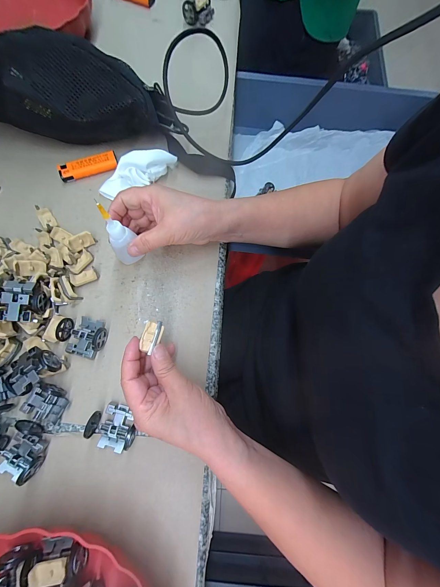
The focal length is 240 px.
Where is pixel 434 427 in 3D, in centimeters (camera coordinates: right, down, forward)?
(11.9, 7.6, 13.7)

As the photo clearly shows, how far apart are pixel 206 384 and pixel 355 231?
0.21 meters

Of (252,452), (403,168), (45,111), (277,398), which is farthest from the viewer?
(45,111)

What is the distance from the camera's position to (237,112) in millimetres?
713

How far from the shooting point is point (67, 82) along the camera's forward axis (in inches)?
12.22

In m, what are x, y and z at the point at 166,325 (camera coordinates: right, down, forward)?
(-0.068, 0.042, 0.294)

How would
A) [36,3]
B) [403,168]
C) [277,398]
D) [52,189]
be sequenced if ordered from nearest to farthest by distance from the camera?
[403,168] → [277,398] → [52,189] → [36,3]

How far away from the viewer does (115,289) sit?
306 mm

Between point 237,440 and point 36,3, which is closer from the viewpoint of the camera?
point 237,440

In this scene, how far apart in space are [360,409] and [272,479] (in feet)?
0.34

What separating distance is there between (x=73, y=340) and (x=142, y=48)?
56.5 centimetres

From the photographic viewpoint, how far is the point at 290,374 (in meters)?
0.27

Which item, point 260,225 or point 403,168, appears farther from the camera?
point 260,225

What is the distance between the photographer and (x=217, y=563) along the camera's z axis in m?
0.67

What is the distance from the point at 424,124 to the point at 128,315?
30.8 centimetres

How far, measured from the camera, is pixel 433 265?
0.503 feet

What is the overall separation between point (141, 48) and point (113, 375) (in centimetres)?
60.4

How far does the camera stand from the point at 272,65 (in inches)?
29.00

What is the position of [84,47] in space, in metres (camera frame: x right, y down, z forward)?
(-0.163, -0.288, 0.312)

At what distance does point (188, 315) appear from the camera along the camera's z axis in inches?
11.76

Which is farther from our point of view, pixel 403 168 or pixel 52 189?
pixel 52 189

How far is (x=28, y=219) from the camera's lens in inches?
13.01

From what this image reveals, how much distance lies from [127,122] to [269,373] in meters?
0.38
